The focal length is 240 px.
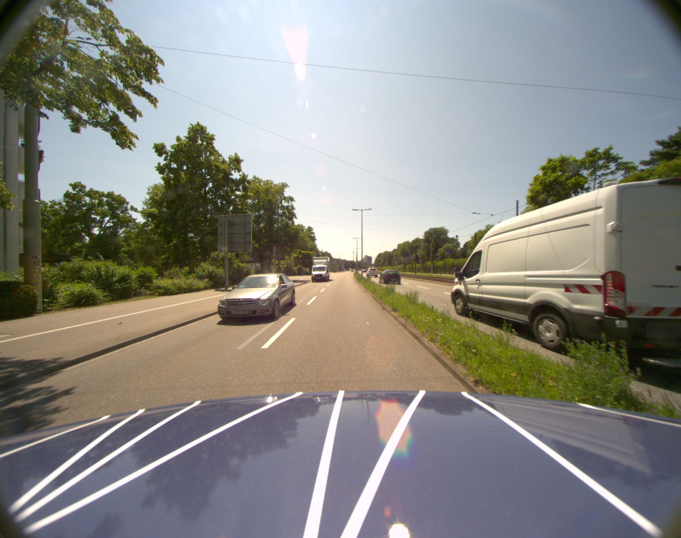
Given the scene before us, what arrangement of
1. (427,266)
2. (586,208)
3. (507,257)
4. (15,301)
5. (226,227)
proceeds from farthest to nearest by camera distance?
(427,266), (226,227), (15,301), (507,257), (586,208)

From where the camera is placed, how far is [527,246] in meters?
4.80

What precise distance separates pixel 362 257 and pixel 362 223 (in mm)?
4024

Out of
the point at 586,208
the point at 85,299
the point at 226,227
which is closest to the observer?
the point at 586,208

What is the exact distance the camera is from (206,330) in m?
6.93

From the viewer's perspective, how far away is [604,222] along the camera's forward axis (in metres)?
3.39

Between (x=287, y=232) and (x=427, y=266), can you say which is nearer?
(x=287, y=232)

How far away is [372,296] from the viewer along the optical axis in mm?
12215

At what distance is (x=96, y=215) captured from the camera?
127ft

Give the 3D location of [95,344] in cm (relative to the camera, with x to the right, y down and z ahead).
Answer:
(-549, 163, 533)

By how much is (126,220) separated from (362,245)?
37.0 meters

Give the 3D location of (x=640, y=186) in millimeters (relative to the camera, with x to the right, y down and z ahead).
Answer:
(3832, -1091, 3070)

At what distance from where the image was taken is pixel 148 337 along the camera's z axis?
5.94 meters

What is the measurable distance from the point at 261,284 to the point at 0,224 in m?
10.9

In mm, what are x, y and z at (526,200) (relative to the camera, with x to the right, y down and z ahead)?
(21036, -8052, 27202)

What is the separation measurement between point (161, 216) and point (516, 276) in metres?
30.1

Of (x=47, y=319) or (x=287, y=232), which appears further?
(x=287, y=232)

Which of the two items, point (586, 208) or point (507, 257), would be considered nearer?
point (586, 208)

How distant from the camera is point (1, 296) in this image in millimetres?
6789

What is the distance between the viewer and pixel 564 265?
12.9 ft

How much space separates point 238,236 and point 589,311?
63.0ft

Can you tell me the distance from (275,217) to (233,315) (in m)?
26.1

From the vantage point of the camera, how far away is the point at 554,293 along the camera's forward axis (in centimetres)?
412
